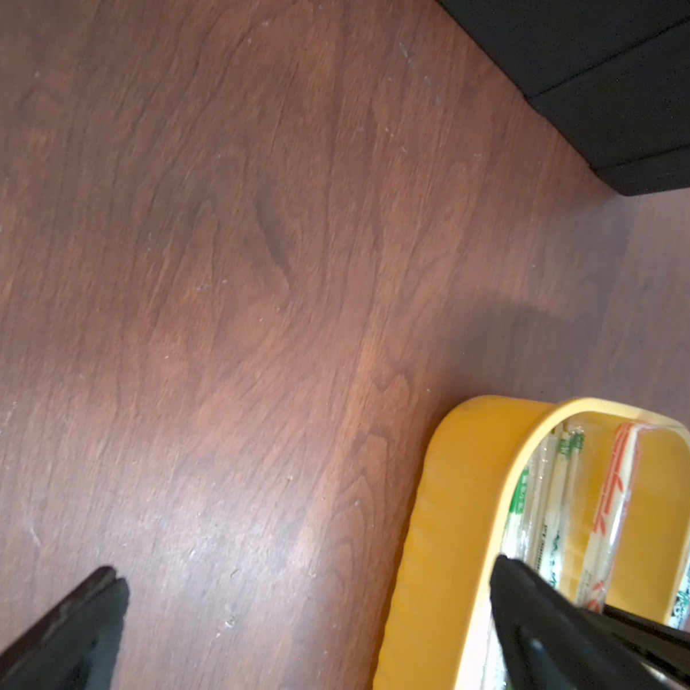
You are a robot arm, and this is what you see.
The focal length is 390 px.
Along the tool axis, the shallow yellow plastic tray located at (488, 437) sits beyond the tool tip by 0.090 metres.
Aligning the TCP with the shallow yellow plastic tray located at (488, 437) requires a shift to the right.
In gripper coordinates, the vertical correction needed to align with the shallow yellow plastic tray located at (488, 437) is 0.034 metres down.
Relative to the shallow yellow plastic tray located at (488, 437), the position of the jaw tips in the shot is lower.
